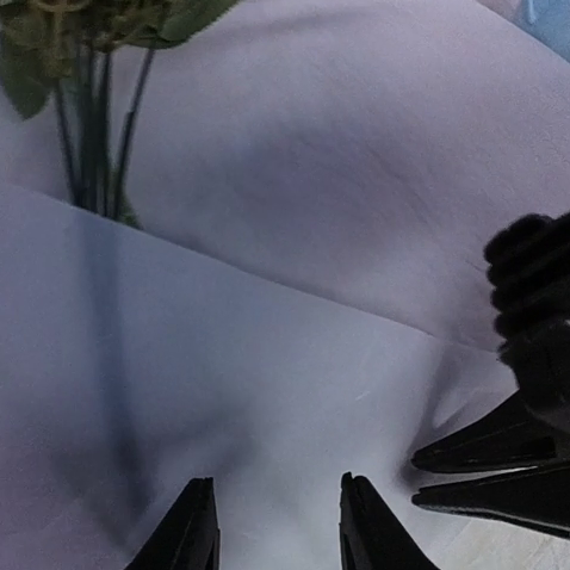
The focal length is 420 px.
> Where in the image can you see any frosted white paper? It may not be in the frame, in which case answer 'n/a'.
(248, 358)
